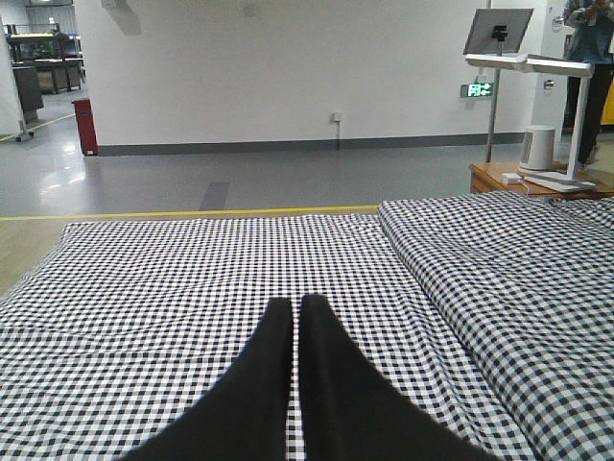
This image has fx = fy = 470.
> Estimate the distance that separates point <520, 391> and point <164, 379>.
A) 1.17 m B) 2.42 m C) 0.56 m D) 5.02 m
C
> Depth reading at point <520, 391>?
A) 0.70 m B) 1.15 m
A
> Which one is farther, camera-wise: point <22, 372> or point <294, 68>?
A) point <22, 372> B) point <294, 68>
B
> Tell me how far into the scene point <495, 168> sits, measured from the camera.
A) 1.12 m B) 3.74 m C) 0.62 m D) 2.05 m
D
> If I'm looking through this camera, how far away is point <539, 186>?
A) 1.79 m B) 3.53 m C) 6.97 m
A
> How far into the scene is point <164, 379>, counting from the camera?
A) 1.64 m B) 0.81 m
B
> Give me the depth of point <491, 214>.
A) 2.28 m B) 0.74 m C) 1.30 m
C
